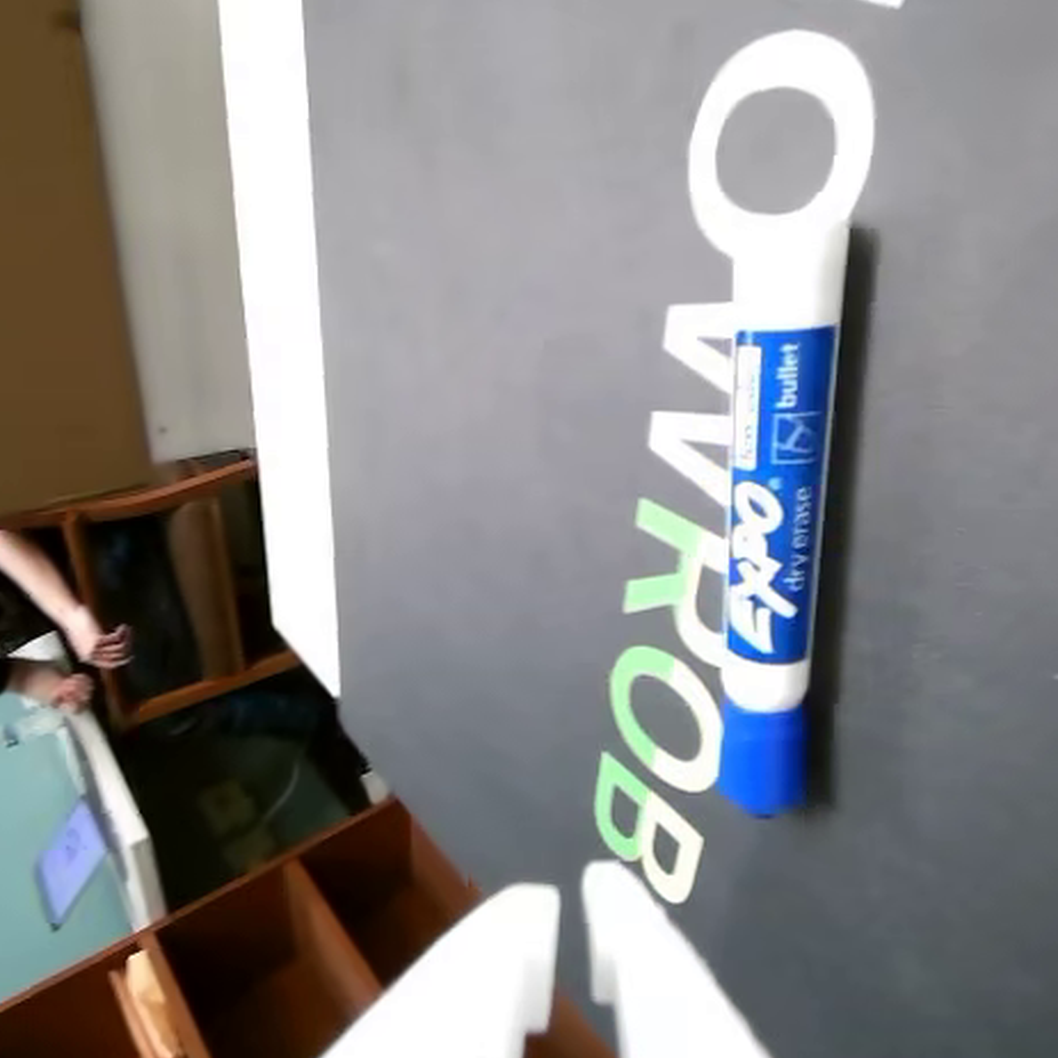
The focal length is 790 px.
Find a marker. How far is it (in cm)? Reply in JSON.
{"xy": [787, 257], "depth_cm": 13.1}
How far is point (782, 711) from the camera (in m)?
0.16
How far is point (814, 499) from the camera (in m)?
0.15
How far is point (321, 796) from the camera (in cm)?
241.9
